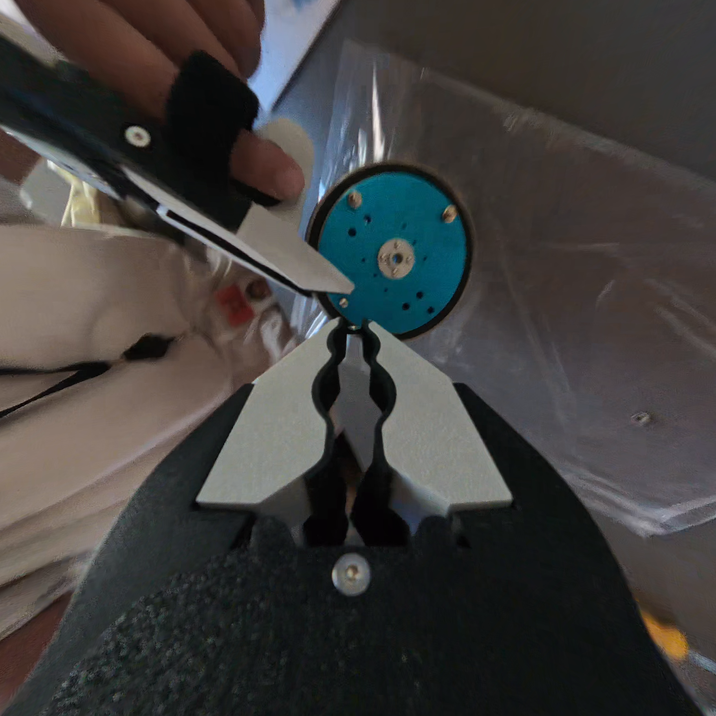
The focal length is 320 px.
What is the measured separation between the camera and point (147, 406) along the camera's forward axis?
0.35m

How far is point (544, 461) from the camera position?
7.2 centimetres

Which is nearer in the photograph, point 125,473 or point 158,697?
point 158,697

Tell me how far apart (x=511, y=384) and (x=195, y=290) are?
0.34 metres

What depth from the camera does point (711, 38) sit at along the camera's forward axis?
0.391 feet

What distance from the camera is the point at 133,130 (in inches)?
3.84

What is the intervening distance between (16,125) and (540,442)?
0.30 metres

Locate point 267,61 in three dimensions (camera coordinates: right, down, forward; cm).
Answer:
(-5.4, -17.6, 18.7)

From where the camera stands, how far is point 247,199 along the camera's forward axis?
0.395 ft

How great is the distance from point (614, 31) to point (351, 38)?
0.12 meters

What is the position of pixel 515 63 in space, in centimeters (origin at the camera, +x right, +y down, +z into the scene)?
(7.2, -13.5, 14.4)

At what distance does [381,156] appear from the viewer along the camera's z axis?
184 millimetres

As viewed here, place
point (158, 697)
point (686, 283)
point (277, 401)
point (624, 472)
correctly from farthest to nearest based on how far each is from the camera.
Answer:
point (624, 472) → point (686, 283) → point (277, 401) → point (158, 697)

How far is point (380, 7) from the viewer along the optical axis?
0.509ft

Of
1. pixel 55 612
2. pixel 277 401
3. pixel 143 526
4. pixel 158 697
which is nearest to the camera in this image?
pixel 158 697

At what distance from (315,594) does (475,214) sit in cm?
18.7

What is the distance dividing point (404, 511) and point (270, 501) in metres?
0.03

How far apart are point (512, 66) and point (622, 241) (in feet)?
0.32

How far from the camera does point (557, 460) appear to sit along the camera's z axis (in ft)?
0.71

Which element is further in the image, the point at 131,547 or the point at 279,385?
the point at 279,385

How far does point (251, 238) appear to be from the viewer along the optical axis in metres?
0.13

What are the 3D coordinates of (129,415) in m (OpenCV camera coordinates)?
(-0.244, 0.062, 0.338)

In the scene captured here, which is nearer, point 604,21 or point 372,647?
point 372,647
